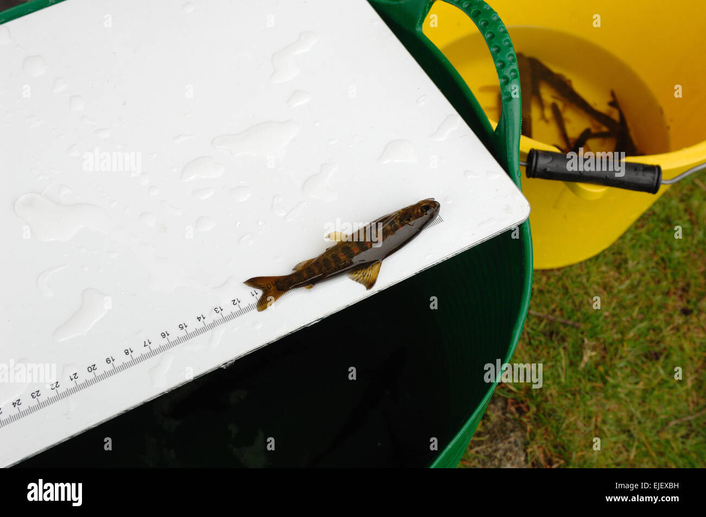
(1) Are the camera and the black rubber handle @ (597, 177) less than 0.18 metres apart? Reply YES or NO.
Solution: NO.
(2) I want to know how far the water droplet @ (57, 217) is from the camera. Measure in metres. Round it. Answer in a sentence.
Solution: The distance between the lens and the water droplet @ (57, 217) is 0.38 metres.
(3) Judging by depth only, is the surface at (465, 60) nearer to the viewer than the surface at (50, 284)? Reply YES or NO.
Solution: NO.
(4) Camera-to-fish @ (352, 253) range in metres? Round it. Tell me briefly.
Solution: The fish @ (352, 253) is at a depth of 0.37 metres.
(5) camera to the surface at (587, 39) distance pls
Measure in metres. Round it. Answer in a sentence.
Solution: The camera is separated from the surface at (587, 39) by 0.62 metres.
